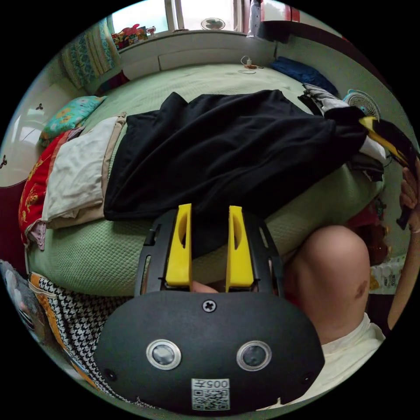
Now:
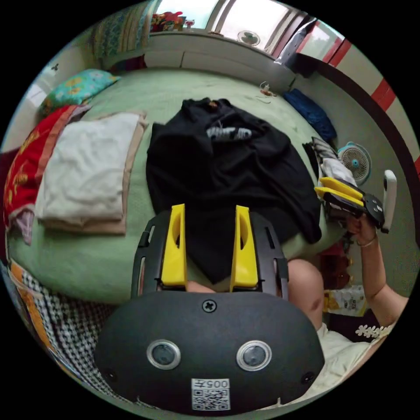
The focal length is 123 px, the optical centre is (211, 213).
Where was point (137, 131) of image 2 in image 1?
[116, 128]
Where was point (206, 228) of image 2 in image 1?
[179, 191]
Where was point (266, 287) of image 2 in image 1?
on the gripper
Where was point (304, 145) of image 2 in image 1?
[300, 97]
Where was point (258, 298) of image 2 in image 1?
on the gripper
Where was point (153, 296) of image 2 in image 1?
on the gripper
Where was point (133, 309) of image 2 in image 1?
on the gripper
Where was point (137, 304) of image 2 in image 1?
on the gripper
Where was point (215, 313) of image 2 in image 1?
on the gripper
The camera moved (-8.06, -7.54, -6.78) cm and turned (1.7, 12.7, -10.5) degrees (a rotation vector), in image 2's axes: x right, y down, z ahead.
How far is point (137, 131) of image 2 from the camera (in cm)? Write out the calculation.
In image 1: (116, 128)
Lens distortion: too large to triangulate
Depth ≈ 26.4 cm
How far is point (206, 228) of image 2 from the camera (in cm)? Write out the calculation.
In image 1: (179, 191)
Lens distortion: small
Corrected for the turn = (179, 191) rotated by (-1.7, -12.7, 10.5) degrees = (153, 185)
Disparity in x = 153 - 206 = -53 px
Pixels from centre = 153 - 211 = -58 px
Depth = (focal length × move right - pixels from centre × move ahead) / disparity = (123 × (-8.06) - (-58) × (-6.78)) / (-53) = (-991.38 - 393.24) / (-53) = -1384.62 / (-53) = 26.1 cm
